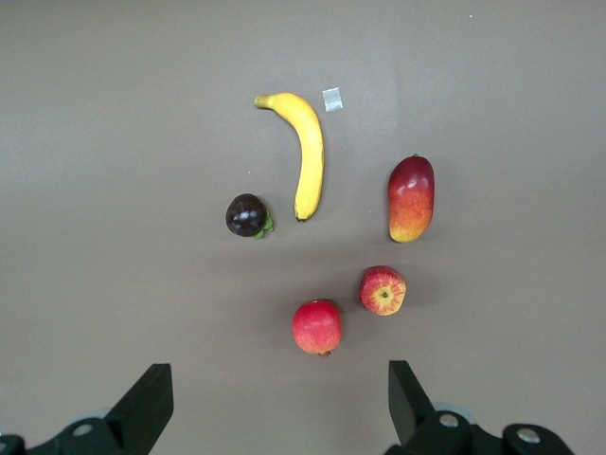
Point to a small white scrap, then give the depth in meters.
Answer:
(333,99), 0.529 meters

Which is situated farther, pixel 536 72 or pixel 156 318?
pixel 156 318

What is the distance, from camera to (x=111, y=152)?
0.569 meters

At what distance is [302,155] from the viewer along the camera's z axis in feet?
1.709

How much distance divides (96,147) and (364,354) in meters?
0.537

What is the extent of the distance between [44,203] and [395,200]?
556 millimetres

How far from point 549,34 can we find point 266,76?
1.277 feet

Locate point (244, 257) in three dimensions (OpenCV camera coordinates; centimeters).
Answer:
(-9.7, 4.1, 58.3)

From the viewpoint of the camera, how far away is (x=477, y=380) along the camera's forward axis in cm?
58.7

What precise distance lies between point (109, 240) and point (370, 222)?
0.422 metres

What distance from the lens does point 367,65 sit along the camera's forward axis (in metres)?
0.517

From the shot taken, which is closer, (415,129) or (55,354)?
(415,129)

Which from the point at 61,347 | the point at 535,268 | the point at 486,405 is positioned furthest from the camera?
the point at 61,347

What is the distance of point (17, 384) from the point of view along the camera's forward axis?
0.662m

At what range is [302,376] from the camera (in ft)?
2.009

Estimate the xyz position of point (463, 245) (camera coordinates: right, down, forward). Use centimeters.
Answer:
(23.7, 2.2, 55.0)

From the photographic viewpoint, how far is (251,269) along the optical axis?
58.6cm

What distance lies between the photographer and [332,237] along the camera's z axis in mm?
566

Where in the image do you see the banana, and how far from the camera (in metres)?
(309, 151), 0.511 metres
